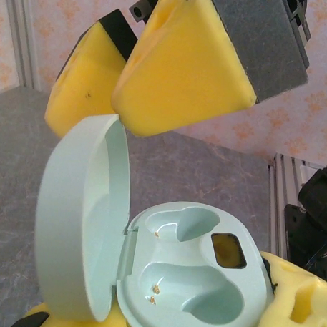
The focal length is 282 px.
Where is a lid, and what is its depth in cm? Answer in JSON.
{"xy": [80, 222], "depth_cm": 4.9}
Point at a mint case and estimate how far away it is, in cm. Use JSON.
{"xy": [191, 272], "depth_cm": 7.0}
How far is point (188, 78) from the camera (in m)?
0.076
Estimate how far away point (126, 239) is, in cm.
7.9
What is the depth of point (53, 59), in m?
0.758
